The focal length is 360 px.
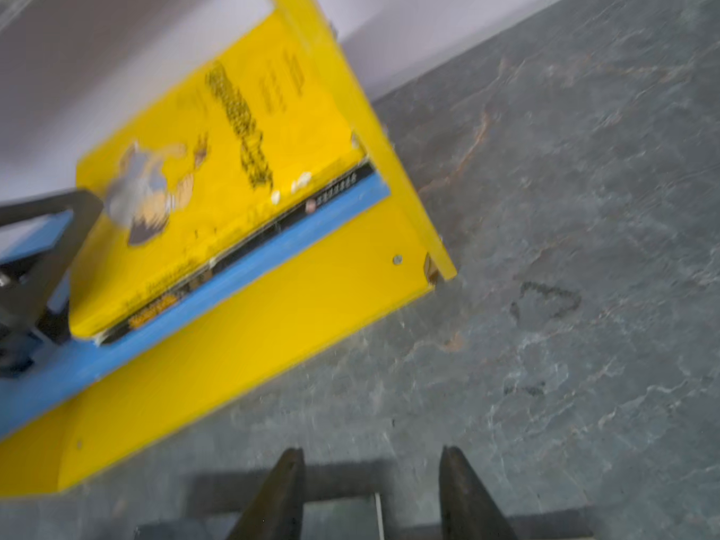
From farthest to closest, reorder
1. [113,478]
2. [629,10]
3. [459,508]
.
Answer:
[113,478], [629,10], [459,508]

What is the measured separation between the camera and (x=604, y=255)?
0.264 metres

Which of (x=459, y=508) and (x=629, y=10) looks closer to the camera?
(x=459, y=508)

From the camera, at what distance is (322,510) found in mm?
262

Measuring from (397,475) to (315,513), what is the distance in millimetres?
65

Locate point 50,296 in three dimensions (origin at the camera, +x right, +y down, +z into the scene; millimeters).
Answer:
(-164, 13, 195)

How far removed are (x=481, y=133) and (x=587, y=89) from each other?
0.320 ft

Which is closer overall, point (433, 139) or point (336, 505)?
point (336, 505)

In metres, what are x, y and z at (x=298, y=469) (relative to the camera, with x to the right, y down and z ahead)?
(-0.016, 0.050, 0.098)

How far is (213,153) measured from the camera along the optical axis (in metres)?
0.219

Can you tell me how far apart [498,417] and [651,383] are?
0.322ft

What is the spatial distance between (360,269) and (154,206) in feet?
0.585

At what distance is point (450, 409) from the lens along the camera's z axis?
27.4 cm

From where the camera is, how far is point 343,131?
0.182 m

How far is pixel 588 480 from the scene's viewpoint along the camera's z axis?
223 millimetres

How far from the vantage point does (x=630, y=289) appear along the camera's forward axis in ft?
0.815

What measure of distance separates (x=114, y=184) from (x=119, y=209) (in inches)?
0.94

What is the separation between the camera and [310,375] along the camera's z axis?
0.340m

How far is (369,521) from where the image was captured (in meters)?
0.247

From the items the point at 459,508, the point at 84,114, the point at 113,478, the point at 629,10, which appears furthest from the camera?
the point at 84,114

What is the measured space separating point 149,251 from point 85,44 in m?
0.333

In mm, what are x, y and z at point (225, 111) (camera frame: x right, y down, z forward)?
(-85, -94, 227)

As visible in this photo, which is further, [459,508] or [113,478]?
[113,478]
